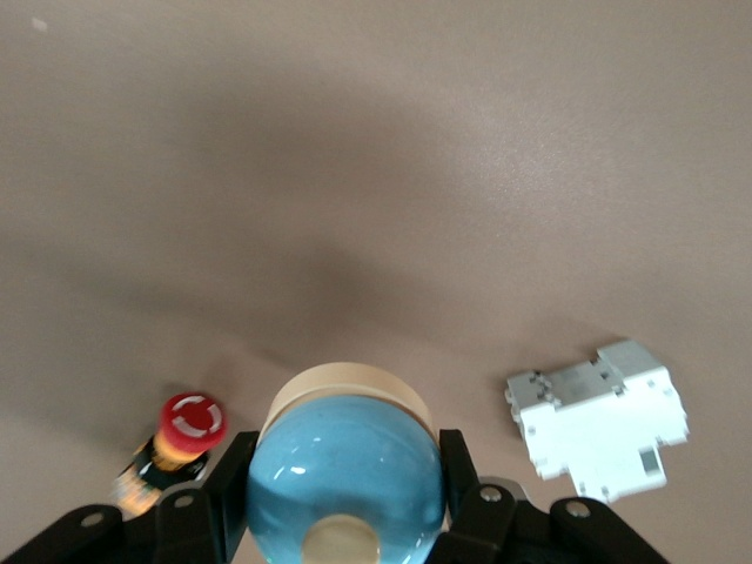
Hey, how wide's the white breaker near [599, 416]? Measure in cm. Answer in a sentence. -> The true width of the white breaker near [599, 416] is 7.6 centimeters.
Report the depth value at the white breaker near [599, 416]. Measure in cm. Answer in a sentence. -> The white breaker near [599, 416] has a depth from the camera of 22.1 centimeters.
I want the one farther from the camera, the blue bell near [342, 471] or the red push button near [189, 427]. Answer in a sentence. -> Between the blue bell near [342, 471] and the red push button near [189, 427], the greater distance from the camera belongs to the red push button.
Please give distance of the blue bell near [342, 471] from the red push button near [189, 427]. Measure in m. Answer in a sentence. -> The segment joining the blue bell near [342, 471] and the red push button near [189, 427] has a length of 0.170 meters.
